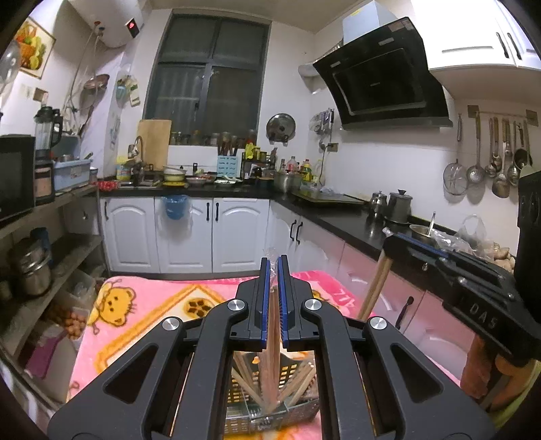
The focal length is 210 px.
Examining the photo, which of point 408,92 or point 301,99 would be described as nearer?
point 408,92

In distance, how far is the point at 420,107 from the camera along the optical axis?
0.769 m

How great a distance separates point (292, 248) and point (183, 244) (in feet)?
2.542

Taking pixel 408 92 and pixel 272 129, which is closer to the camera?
pixel 408 92

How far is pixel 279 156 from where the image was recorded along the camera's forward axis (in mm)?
2011

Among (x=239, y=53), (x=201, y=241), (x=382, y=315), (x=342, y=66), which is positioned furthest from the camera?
(x=239, y=53)

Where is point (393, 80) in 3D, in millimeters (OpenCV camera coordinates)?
(686, -748, 825)

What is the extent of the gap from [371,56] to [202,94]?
5.170 ft

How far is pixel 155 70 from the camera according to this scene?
57.04 inches

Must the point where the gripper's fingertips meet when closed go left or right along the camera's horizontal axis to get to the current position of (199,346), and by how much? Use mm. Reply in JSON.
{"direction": "left", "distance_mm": 23}

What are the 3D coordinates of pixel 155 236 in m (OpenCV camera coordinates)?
(-0.807, 0.143, 1.300)

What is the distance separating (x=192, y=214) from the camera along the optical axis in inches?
53.31

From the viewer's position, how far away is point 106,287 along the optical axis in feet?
1.517

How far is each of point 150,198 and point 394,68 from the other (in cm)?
168.5

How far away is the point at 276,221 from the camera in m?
1.422

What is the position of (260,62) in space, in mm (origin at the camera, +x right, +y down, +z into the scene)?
(-109, -1658, 1810)

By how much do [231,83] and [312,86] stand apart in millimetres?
876

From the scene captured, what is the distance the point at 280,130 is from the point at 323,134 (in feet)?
1.389

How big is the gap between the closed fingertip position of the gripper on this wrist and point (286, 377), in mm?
254

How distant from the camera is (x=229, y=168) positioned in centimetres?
186.7

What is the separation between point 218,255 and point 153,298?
3.317 feet

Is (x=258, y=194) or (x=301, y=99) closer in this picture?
(x=258, y=194)

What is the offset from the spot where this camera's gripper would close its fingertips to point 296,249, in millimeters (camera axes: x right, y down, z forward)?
(147, 156, 1038)

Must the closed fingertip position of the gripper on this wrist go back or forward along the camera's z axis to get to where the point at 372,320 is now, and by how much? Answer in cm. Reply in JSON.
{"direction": "back", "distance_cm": 6.6}

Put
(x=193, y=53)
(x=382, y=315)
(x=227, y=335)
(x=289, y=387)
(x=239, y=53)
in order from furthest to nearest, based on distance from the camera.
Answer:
1. (x=239, y=53)
2. (x=193, y=53)
3. (x=382, y=315)
4. (x=289, y=387)
5. (x=227, y=335)

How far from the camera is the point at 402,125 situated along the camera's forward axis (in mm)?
951

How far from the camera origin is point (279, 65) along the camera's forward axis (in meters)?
1.783
